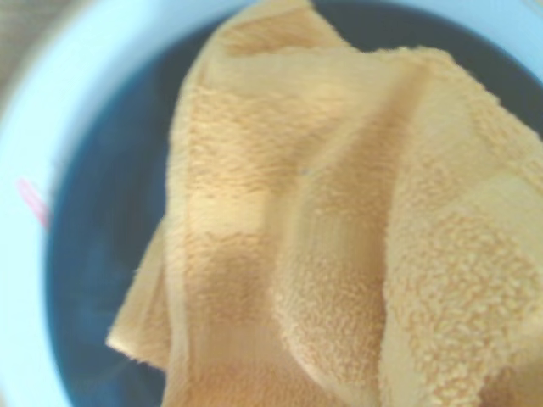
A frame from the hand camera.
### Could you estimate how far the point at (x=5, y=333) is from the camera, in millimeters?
Around 188 millimetres

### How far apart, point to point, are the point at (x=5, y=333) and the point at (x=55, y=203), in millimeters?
Around 53 millimetres

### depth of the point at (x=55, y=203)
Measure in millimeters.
Around 182 millimetres

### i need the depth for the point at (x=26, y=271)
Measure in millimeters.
Around 185 millimetres

